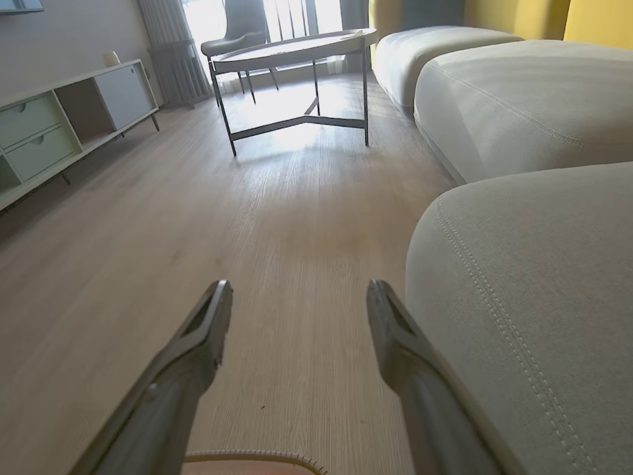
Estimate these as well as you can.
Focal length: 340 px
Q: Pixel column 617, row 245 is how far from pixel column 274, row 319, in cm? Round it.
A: 61 cm
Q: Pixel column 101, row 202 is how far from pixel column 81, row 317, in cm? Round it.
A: 81 cm
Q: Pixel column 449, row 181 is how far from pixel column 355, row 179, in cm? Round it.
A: 32 cm
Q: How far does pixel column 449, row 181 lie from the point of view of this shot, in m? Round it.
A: 1.14 m
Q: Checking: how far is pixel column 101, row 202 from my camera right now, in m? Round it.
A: 1.49 m
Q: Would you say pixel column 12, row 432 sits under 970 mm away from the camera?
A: yes
